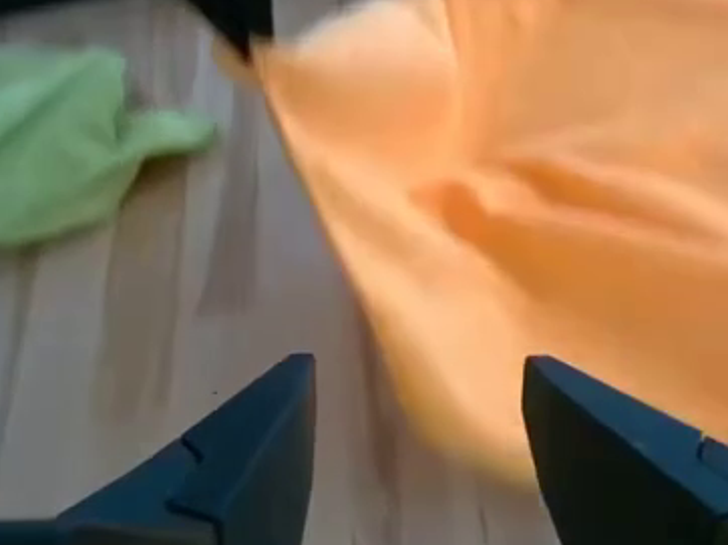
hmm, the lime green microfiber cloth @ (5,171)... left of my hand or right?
Left.
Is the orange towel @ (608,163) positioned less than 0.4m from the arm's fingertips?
Yes.
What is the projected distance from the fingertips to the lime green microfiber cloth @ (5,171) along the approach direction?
Approximately 281mm.
